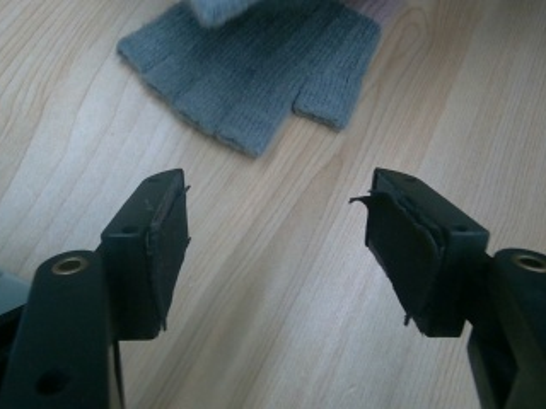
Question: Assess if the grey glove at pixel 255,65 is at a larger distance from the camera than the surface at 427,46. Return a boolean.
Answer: False

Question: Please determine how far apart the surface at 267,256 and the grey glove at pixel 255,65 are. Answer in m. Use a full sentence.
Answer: A straight line from the surface at 267,256 to the grey glove at pixel 255,65 would be 0.099 m long.

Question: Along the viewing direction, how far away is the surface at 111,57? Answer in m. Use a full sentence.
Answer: Measured from the camera, the surface at 111,57 is 0.185 m away.

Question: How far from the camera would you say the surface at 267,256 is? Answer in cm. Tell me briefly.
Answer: The surface at 267,256 sits 16.5 cm from the camera.

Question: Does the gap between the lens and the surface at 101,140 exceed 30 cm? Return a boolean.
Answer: False

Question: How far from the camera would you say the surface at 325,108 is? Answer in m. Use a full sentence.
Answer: Looking through the camera, the surface at 325,108 is about 0.187 m away.

